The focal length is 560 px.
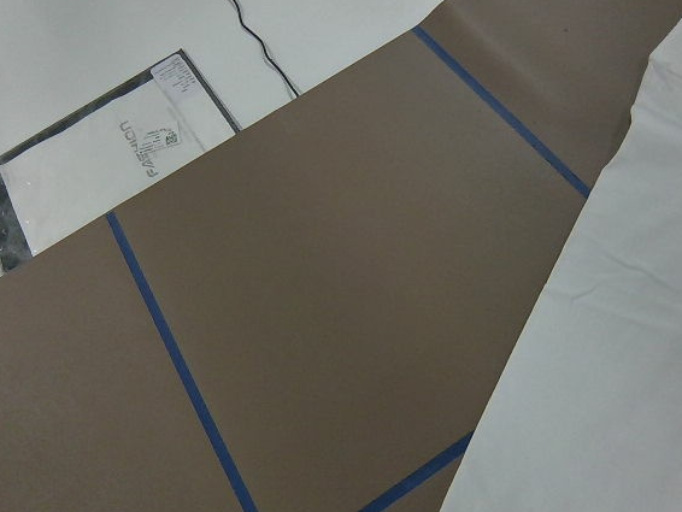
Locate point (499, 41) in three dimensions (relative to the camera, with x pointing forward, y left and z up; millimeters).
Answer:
(614, -174, 236)

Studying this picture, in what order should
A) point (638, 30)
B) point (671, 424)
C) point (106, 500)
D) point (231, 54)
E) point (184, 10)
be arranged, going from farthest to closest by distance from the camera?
point (184, 10)
point (231, 54)
point (638, 30)
point (106, 500)
point (671, 424)

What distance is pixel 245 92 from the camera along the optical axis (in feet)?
2.601

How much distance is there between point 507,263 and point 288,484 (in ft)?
0.877

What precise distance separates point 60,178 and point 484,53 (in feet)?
1.897

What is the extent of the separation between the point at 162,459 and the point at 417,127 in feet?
1.312

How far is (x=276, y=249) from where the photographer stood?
55.1cm

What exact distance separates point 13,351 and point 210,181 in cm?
25.4

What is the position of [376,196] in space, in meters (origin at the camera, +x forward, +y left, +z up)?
(0.556, -0.035, 0.059)

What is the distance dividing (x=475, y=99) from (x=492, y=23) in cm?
10.9

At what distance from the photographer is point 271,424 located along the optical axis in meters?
0.478

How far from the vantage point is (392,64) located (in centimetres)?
62.7

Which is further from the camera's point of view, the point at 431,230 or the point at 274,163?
the point at 274,163

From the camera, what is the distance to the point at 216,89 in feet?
2.638

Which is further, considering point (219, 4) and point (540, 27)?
point (219, 4)

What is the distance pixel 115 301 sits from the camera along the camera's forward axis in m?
0.560

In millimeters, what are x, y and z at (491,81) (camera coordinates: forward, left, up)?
(592, -159, 186)

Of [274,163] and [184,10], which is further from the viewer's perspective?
[184,10]

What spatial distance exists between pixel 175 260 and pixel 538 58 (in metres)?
0.435

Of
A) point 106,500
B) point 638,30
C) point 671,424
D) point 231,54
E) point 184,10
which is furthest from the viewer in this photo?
point 184,10

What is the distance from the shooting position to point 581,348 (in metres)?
0.456

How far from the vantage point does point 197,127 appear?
0.776 m

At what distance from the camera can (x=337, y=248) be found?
0.540m
